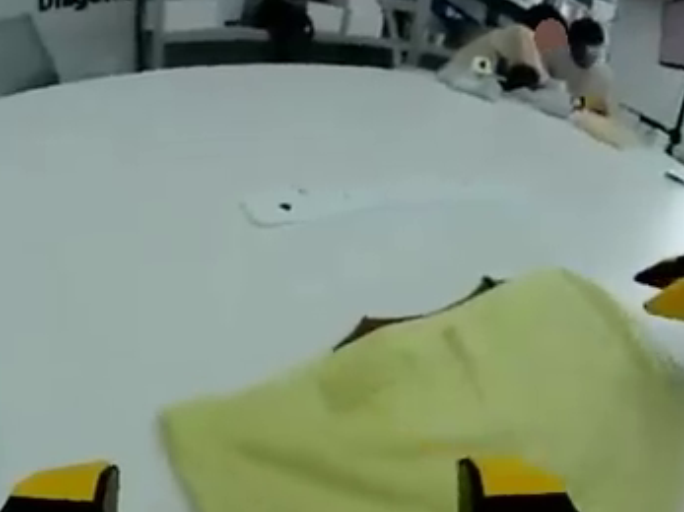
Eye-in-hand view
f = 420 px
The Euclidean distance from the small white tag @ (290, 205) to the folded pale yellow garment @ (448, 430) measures 22.8 cm.
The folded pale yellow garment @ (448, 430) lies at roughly 19.7 cm from the camera.
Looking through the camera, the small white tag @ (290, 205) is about 35.4 cm away.
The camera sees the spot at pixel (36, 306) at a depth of 21.1 cm.
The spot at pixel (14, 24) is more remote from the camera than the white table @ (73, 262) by 88.9 cm.
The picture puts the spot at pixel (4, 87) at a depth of 116.6 cm.
